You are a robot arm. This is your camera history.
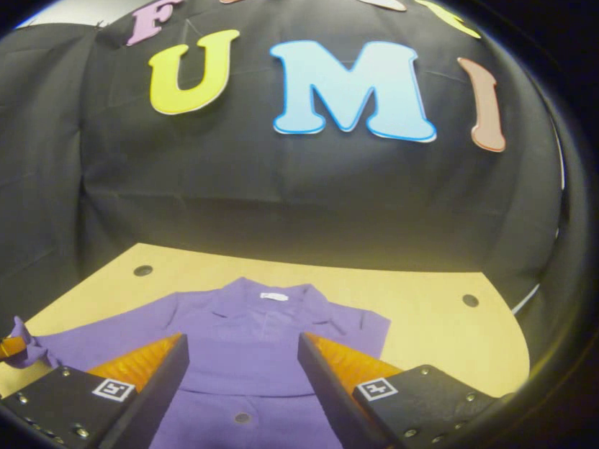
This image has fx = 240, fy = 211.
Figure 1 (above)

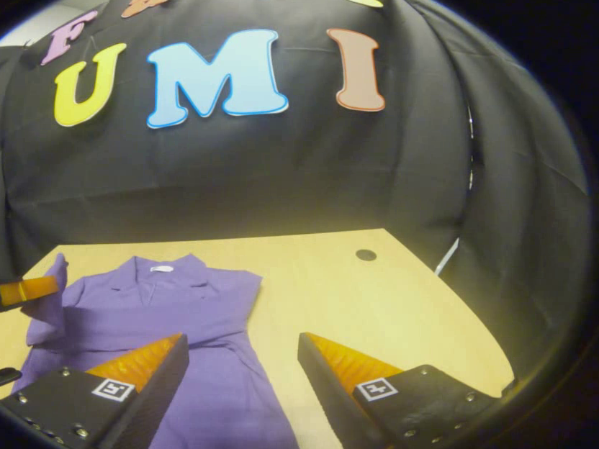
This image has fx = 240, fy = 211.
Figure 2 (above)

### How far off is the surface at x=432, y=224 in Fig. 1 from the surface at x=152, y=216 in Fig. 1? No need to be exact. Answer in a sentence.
The straight-line distance between the surface at x=152, y=216 in Fig. 1 and the surface at x=432, y=224 in Fig. 1 is 30 in.

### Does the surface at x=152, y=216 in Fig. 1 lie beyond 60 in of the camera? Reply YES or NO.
NO.

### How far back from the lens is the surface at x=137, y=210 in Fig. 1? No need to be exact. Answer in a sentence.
The surface at x=137, y=210 in Fig. 1 sits 23 in from the camera.

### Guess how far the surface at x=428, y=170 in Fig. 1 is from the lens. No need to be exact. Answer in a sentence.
The z-distance from the camera to the surface at x=428, y=170 in Fig. 1 is 17 in.

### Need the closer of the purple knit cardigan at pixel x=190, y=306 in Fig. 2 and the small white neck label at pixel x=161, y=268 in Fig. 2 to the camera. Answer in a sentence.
The nearer to the camera, of the purple knit cardigan at pixel x=190, y=306 in Fig. 2 and the small white neck label at pixel x=161, y=268 in Fig. 2, is the purple knit cardigan.

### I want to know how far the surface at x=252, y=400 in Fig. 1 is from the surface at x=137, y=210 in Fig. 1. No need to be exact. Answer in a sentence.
The 3D distance between the surface at x=252, y=400 in Fig. 1 and the surface at x=137, y=210 in Fig. 1 comes to 26 in.

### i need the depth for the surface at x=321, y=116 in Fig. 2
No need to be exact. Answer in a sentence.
The surface at x=321, y=116 in Fig. 2 is at a depth of 20 in.

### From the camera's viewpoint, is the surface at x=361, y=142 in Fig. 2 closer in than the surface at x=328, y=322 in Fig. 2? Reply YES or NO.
NO.

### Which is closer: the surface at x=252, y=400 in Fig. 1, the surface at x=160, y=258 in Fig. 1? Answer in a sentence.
Comparing the surface at x=252, y=400 in Fig. 1 with the surface at x=160, y=258 in Fig. 1, the nearer to the camera is the surface at x=252, y=400 in Fig. 1.

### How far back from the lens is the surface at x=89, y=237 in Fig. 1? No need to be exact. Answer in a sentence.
The range from the camera to the surface at x=89, y=237 in Fig. 1 is 24 in.

